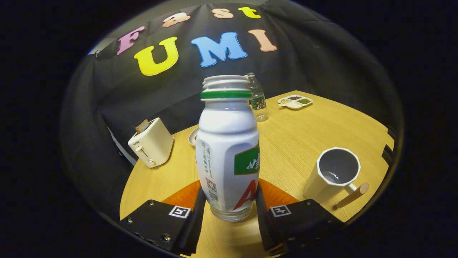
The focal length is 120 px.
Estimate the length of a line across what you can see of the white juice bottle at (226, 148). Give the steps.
True size ≈ 4.9 cm
Opposite edges: (195, 149), (259, 147)
Size in the image = √((259 − 195)² + (149 − 147)²) = 64 px
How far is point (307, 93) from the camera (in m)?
0.638
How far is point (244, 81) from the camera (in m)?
0.077
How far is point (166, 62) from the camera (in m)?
0.524
